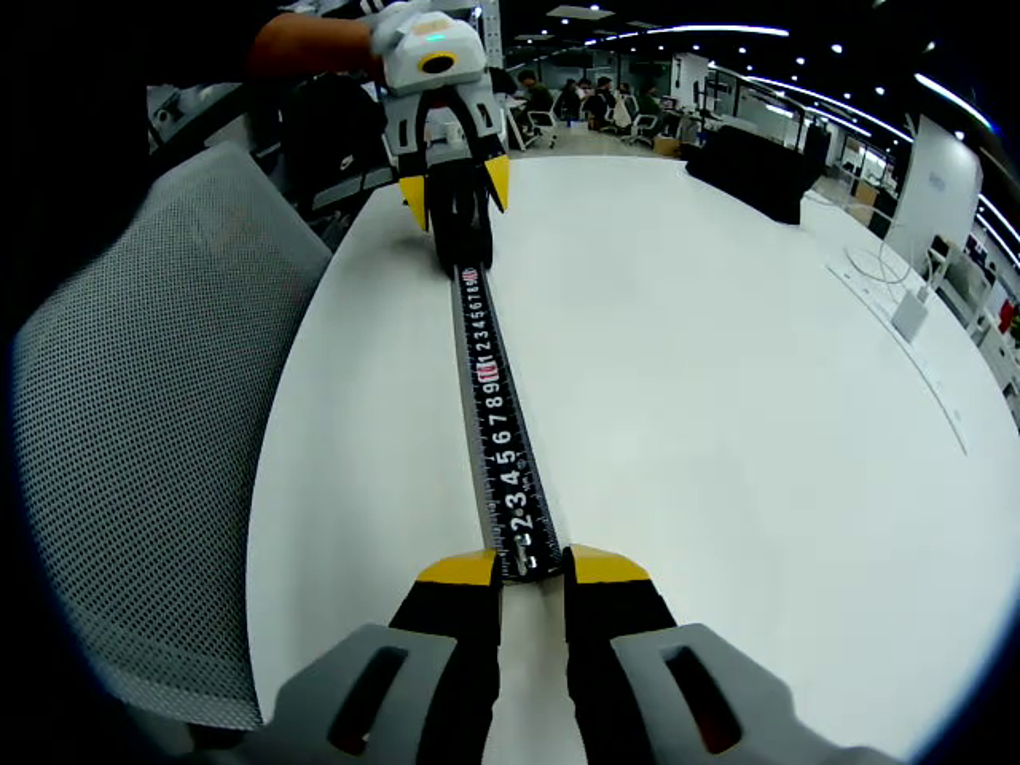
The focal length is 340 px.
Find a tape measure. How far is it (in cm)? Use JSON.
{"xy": [507, 486], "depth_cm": 13.6}
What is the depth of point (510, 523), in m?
0.126
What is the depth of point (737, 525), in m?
0.123
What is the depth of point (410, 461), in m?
0.155
